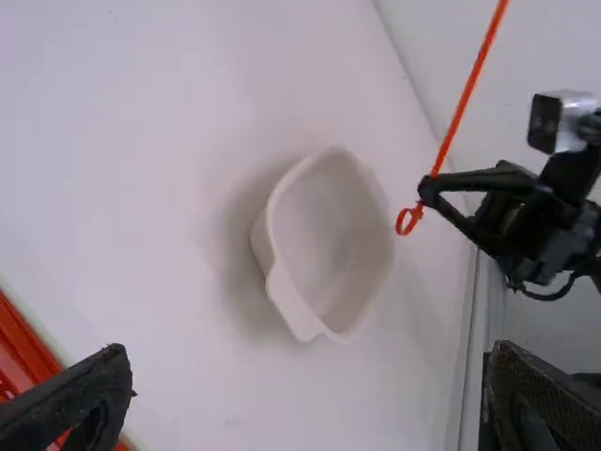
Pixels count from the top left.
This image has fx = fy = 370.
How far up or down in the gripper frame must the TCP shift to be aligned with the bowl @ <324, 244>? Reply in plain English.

The TCP, moving up or down in the gripper's frame to center on the bowl @ <324, 244>, needs to go 0.106 m down.

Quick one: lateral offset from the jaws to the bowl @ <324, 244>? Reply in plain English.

Measured sideways from the fingers, the position of the bowl @ <324, 244> is 0.016 m right.

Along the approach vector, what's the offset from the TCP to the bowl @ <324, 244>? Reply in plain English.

The gripper's remaining advance to be level with the bowl @ <324, 244> is 0.259 m.

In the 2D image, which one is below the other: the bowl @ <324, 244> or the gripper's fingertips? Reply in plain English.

In the 2D image, the gripper's fingertips are below the bowl @ <324, 244>.

